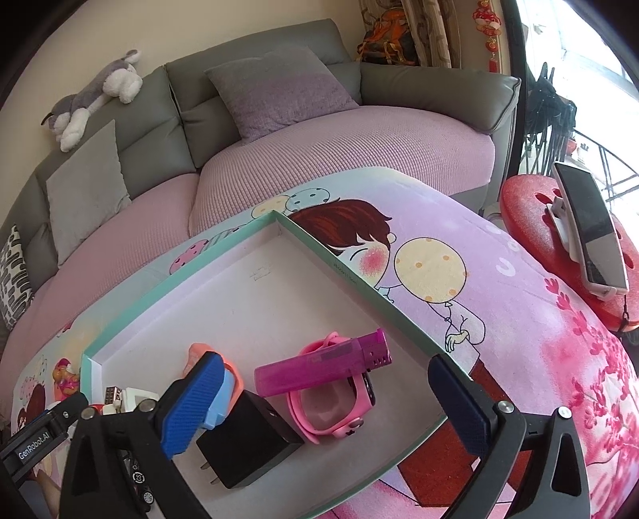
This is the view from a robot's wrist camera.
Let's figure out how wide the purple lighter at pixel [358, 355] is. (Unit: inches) 0.7
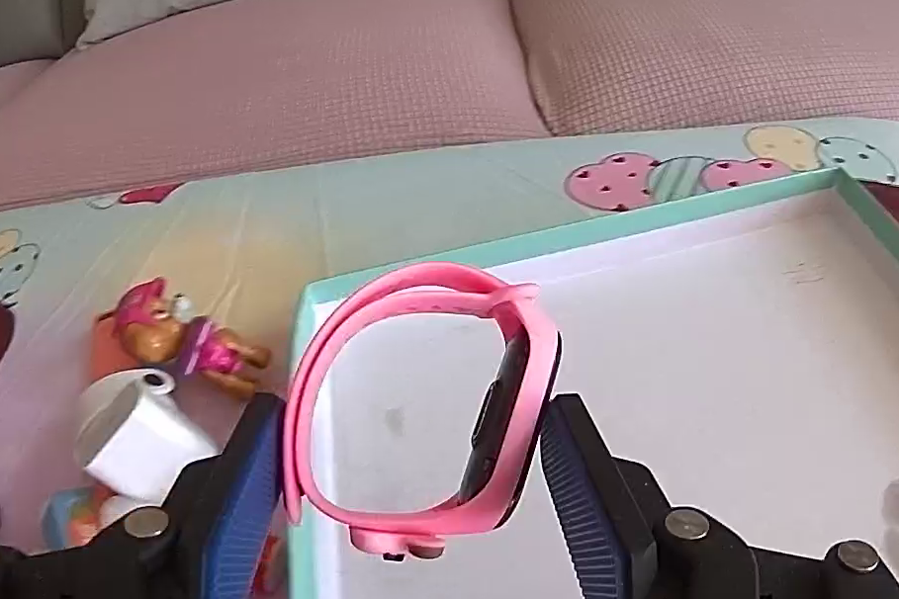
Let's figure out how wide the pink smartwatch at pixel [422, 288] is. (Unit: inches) 1.9
